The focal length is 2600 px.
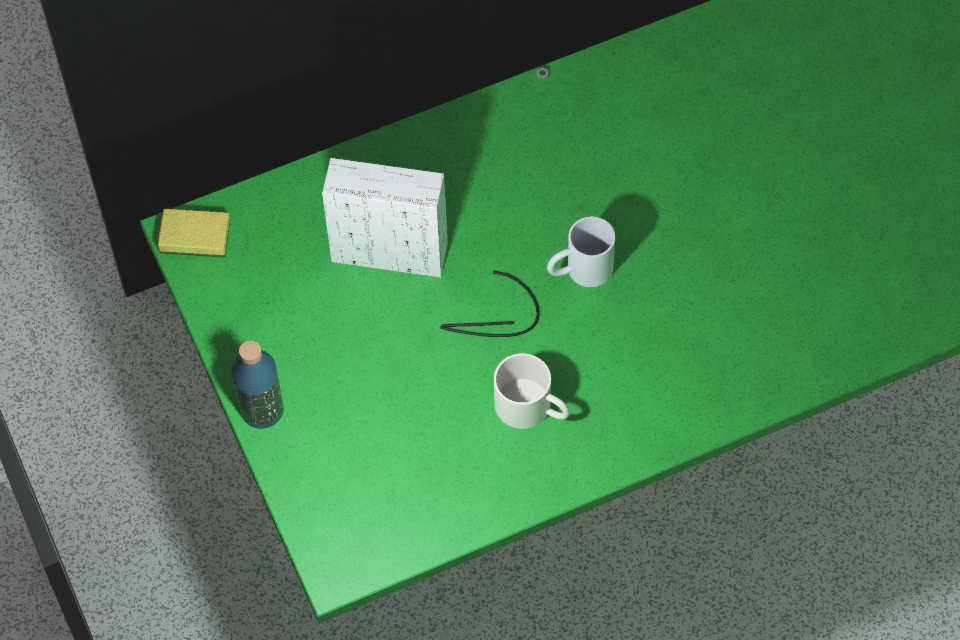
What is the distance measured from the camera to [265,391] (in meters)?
3.61

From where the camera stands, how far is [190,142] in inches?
173.55

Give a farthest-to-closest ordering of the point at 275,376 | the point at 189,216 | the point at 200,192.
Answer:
the point at 200,192, the point at 189,216, the point at 275,376

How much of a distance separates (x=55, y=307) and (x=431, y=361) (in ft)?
3.97

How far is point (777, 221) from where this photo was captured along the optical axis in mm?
3855

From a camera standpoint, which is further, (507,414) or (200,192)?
(200,192)

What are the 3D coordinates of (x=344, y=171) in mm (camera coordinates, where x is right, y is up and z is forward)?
(-191, 210, 3674)

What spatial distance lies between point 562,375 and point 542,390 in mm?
39

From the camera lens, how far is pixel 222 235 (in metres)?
3.83

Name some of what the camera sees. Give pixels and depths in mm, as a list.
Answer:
- box (386, 217): 3690 mm
- mug (587, 253): 3830 mm

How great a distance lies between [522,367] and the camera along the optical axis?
3.70 metres

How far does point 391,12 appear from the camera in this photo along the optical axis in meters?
4.34

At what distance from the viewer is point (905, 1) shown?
4.04 m

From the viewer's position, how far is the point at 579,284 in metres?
3.81

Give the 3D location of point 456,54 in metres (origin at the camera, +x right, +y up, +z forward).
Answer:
(-0.041, 0.463, 4.533)

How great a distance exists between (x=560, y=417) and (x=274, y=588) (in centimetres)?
97.6

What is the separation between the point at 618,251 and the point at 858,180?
0.38m

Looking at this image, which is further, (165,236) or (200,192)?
(200,192)
